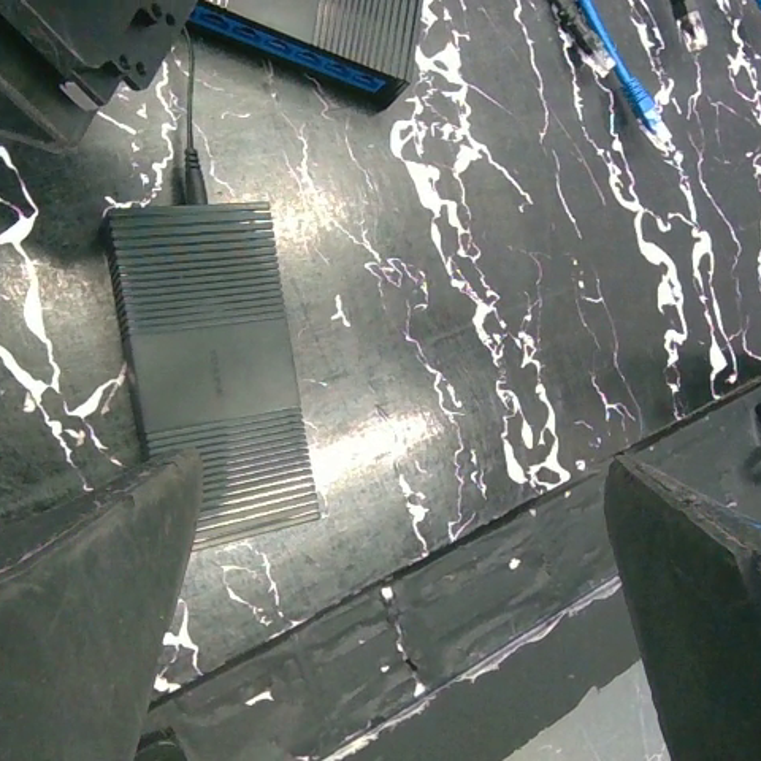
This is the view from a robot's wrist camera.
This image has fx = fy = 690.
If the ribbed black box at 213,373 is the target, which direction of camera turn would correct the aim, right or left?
left
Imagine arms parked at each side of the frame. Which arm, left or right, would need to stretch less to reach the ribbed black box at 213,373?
left
